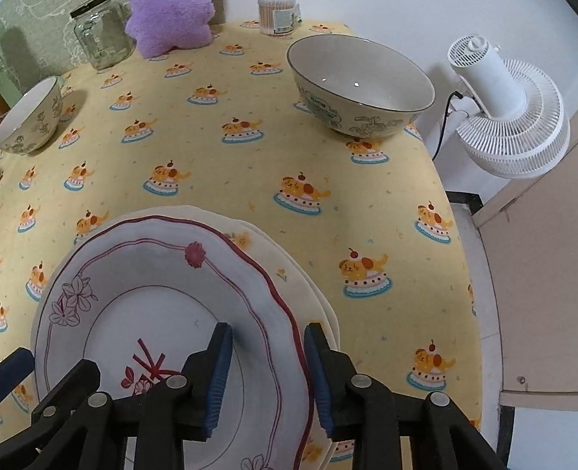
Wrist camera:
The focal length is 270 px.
The picture puts pixel x=119, y=100 at a depth of 25.9 centimeters.
Looking at pixel x=413, y=70 and pixel x=366, y=340, the camera sits closer to pixel x=366, y=340.
How much farther pixel x=386, y=113 is than pixel x=160, y=307 from the camera: 3.5 centimeters.
Of the two, pixel x=67, y=282 and pixel x=70, y=109, the farther is pixel x=70, y=109.
The estimated distance from pixel x=386, y=113 to pixel x=119, y=100 is 31.2 centimeters.
